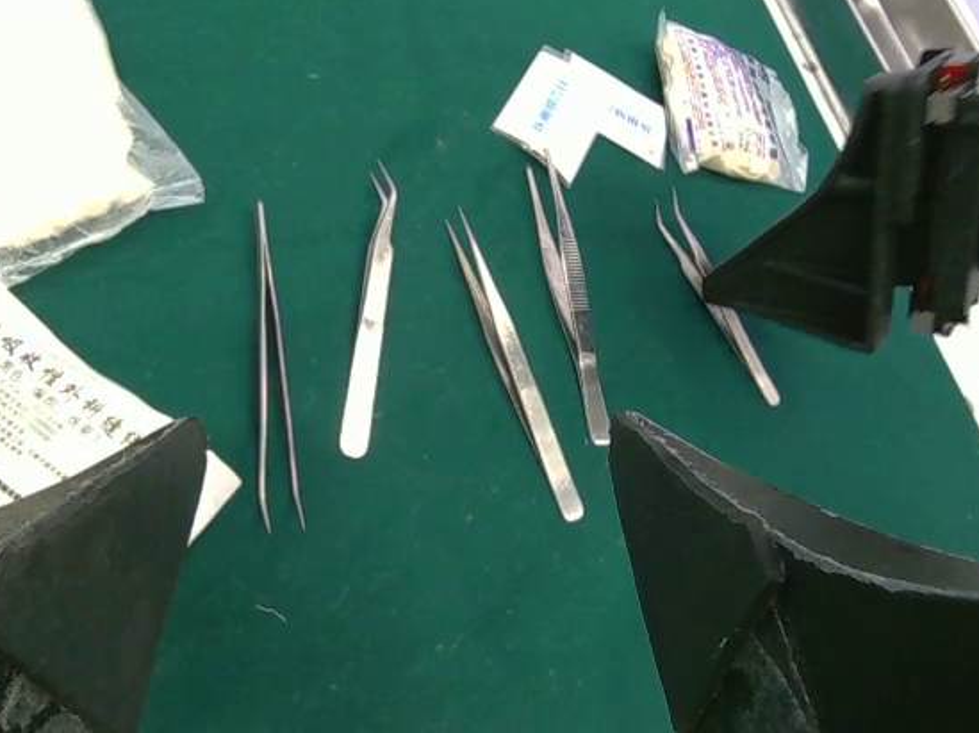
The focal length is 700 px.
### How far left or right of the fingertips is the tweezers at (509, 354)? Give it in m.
0.034 meters to the right.

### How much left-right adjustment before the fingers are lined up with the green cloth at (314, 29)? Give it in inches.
2.0 inches to the left.

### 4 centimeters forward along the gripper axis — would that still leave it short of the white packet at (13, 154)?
Yep.

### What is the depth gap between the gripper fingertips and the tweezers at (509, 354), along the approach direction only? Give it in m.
0.095 meters.

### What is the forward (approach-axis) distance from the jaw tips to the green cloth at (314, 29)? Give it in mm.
225 millimeters.

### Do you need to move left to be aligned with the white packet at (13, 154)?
Yep.

